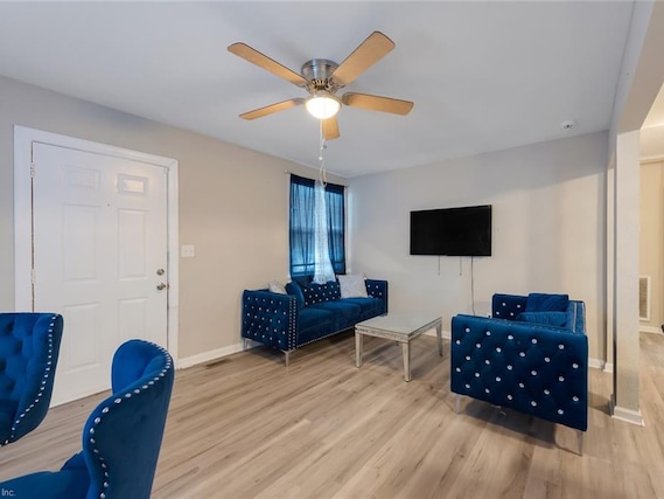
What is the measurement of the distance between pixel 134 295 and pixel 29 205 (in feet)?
3.52

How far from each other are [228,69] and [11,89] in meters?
1.71

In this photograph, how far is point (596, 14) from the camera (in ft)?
5.25

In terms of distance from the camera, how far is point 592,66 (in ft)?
6.73

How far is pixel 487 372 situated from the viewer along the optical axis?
7.01 ft

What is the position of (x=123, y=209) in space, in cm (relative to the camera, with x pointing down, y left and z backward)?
(-38, 197, -304)

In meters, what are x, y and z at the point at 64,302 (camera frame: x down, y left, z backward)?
(0.44, 2.25, -2.73)

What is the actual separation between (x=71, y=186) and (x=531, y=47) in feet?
12.0

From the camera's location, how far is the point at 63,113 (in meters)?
2.71

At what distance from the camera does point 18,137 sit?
2513 millimetres

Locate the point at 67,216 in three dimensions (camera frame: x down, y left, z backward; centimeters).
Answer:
(-28, 223, -274)

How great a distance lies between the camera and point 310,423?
2.31 meters

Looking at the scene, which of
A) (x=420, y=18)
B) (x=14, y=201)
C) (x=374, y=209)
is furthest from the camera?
(x=374, y=209)

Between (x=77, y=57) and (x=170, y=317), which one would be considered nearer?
(x=77, y=57)

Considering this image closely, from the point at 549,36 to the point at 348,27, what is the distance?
1.21 metres

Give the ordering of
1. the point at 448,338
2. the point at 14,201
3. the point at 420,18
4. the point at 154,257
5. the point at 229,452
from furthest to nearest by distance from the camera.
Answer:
the point at 448,338, the point at 154,257, the point at 14,201, the point at 229,452, the point at 420,18

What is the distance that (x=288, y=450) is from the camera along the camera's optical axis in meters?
2.01

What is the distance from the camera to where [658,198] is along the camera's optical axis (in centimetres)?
419

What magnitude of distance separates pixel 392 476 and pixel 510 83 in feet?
9.32

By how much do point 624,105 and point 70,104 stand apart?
4.18 meters

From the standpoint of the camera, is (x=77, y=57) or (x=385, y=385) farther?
(x=385, y=385)

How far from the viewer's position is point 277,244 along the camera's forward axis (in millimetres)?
4375

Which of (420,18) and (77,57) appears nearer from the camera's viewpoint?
(420,18)
